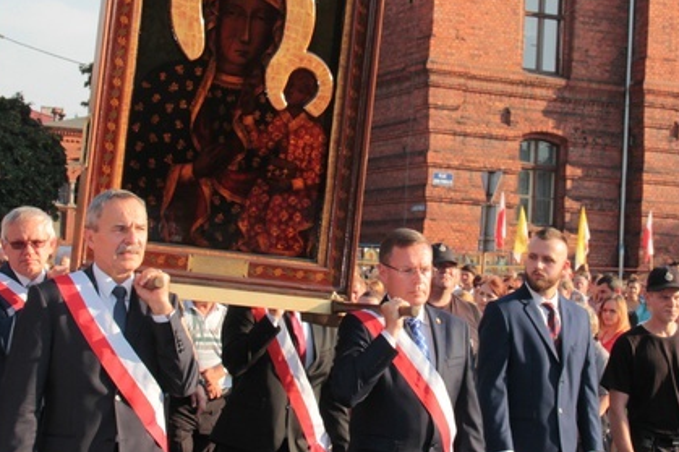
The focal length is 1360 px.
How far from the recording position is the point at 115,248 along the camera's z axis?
5.69m

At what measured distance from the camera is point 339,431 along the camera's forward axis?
852cm

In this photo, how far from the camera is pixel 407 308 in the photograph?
6.36m

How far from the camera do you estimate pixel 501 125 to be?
30.5 m

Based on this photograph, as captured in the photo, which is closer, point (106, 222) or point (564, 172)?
point (106, 222)

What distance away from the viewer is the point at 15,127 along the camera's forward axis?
1692 inches

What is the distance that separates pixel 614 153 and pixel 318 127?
25.6 m

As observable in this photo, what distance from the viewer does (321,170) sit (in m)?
6.76

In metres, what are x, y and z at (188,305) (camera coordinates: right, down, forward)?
(-1.24, 0.65, 11.25)

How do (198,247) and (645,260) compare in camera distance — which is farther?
(645,260)

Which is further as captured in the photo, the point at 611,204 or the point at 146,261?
the point at 611,204

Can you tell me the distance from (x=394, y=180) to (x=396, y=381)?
79.2 ft

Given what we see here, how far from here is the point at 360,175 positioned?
676 centimetres

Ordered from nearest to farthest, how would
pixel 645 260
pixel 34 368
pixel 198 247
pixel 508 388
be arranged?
pixel 34 368
pixel 198 247
pixel 508 388
pixel 645 260

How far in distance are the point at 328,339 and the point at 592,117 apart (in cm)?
2379

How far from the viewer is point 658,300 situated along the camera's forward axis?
8729mm

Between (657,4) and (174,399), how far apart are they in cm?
2342

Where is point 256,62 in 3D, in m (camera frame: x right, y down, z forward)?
(-0.40, -0.80, 6.60)

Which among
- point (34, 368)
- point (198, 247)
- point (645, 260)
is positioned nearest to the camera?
point (34, 368)

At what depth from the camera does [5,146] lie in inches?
1667

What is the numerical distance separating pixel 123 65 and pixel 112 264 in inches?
41.4

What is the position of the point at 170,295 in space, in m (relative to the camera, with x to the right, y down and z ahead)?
(-0.75, 0.31, 6.05)

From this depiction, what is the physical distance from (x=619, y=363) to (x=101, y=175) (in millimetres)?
3942
